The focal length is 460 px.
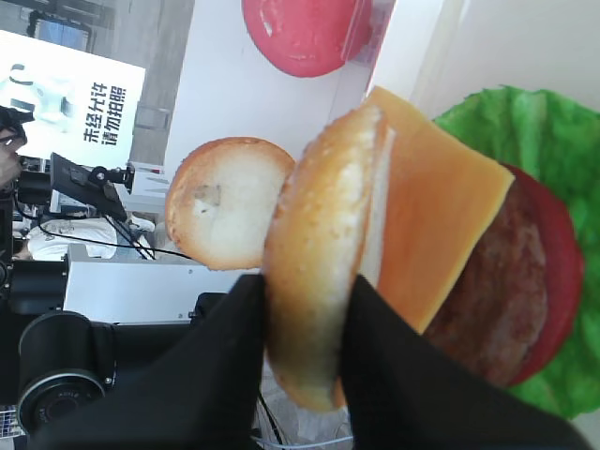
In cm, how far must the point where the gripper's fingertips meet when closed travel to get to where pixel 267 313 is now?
1.1

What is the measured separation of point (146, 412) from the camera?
0.060m

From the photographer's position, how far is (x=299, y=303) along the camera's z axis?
0.106m

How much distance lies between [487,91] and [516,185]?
4.4 centimetres

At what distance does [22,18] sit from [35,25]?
0.101 metres

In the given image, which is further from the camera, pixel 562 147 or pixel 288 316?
pixel 562 147

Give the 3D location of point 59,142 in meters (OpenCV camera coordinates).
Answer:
(-1.132, -0.316, 2.149)

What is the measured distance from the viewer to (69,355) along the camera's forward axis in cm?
36.3

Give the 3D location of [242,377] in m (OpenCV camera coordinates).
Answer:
(-0.012, 0.032, 0.089)

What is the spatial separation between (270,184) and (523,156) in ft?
0.535

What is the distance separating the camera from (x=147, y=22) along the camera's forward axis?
3717mm

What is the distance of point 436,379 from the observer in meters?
0.071

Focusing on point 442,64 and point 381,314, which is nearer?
point 381,314

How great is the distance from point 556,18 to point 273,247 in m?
0.153

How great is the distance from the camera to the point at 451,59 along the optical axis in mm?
225

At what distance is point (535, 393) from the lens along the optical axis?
0.155m

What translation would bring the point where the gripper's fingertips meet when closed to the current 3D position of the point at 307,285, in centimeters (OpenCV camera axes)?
(0.1, -0.8, -1.7)

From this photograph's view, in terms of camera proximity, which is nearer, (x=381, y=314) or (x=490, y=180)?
(x=381, y=314)

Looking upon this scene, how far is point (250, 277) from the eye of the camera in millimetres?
115

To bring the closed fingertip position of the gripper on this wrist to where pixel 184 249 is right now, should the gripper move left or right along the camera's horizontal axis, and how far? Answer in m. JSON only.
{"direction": "left", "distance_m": 0.074}

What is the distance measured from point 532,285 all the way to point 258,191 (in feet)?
0.595

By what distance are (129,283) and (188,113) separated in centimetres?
41.9

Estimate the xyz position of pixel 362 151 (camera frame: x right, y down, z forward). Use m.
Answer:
(0.014, -0.014, 0.109)

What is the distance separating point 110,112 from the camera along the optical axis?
219.8cm

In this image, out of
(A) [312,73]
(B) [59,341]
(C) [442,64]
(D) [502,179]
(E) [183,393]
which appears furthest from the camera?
(B) [59,341]

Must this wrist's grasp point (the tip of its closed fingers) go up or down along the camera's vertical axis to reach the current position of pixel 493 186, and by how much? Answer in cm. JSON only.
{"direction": "up", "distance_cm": 3.3}

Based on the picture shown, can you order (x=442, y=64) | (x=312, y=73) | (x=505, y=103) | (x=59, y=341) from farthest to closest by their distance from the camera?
1. (x=59, y=341)
2. (x=312, y=73)
3. (x=442, y=64)
4. (x=505, y=103)
